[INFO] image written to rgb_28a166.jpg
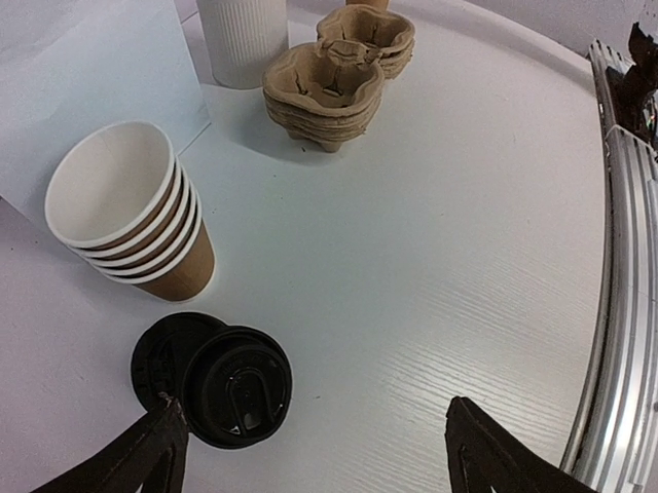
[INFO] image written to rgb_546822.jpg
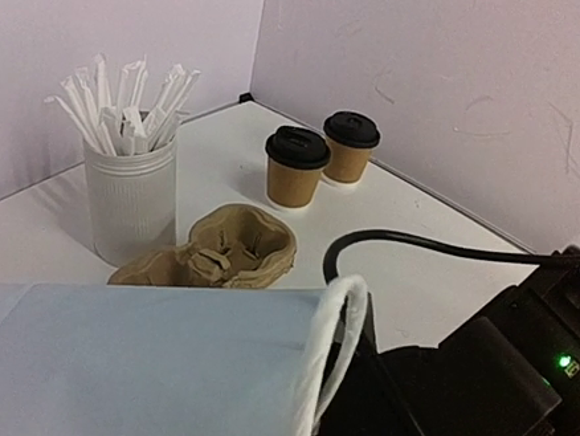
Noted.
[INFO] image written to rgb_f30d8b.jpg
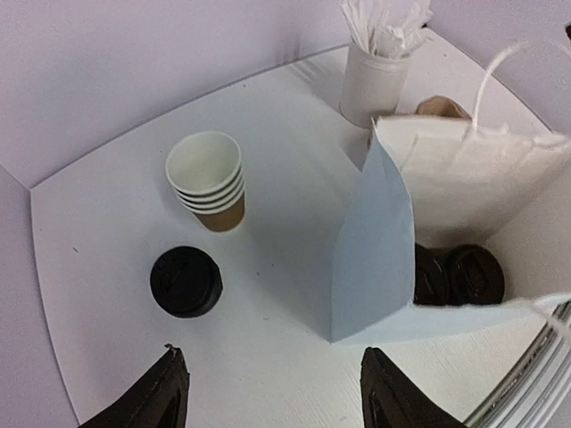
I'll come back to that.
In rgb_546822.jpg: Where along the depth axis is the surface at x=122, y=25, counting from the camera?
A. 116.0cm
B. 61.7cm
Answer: B. 61.7cm
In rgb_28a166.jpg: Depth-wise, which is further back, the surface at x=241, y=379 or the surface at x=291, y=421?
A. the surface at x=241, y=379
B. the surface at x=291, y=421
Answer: B. the surface at x=291, y=421
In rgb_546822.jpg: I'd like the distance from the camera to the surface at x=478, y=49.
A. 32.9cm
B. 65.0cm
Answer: B. 65.0cm
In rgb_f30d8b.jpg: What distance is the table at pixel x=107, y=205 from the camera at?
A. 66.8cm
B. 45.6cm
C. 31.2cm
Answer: B. 45.6cm
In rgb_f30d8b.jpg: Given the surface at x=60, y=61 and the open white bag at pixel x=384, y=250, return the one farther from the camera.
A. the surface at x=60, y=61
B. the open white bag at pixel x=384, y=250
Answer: A. the surface at x=60, y=61
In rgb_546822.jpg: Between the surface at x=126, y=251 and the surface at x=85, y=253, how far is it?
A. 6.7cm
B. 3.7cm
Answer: A. 6.7cm
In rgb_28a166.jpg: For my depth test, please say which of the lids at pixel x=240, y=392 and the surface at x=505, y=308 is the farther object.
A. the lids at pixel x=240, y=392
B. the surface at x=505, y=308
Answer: B. the surface at x=505, y=308
